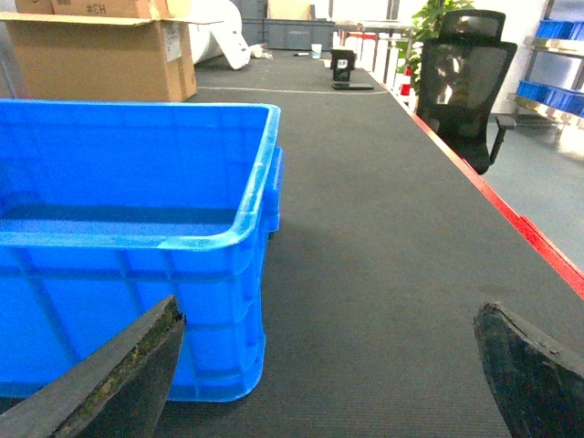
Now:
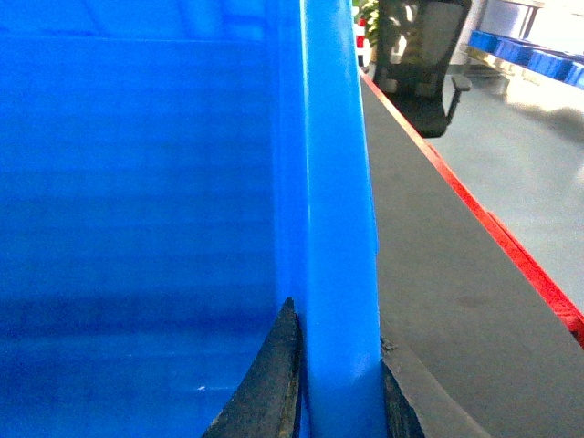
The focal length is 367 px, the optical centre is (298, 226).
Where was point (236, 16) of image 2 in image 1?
out of view
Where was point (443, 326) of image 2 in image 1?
[460, 307]
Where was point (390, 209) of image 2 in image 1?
[415, 208]
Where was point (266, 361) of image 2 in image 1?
on the gripper
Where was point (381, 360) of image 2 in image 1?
on the gripper
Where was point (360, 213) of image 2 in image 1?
moved
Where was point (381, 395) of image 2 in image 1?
on the gripper
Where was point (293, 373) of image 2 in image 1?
on the gripper
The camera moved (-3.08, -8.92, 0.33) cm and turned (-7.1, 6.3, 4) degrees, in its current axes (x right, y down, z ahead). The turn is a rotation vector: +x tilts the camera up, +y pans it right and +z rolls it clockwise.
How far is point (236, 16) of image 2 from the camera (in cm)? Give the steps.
In image 1: out of view, so can't triangulate
Depth ≈ 26.0 cm
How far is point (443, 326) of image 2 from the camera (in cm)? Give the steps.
In image 1: (460, 307)
Lens distortion: small
With the camera's turn undone = (460, 307) rotated by (7.1, -6.3, -4) degrees = (415, 249)
Shift in y = 249 - 326 = -77 px
Pixels from centre = 249 - 226 = 23 px
Depth = (focal length × move down - pixels from centre × move ahead) / shift = (367 × (-8.92) - 23 × 0.33) / (-77) = (-3273.64 - 7.59) / (-77) = -3281.23 / (-77) = 42.6 cm
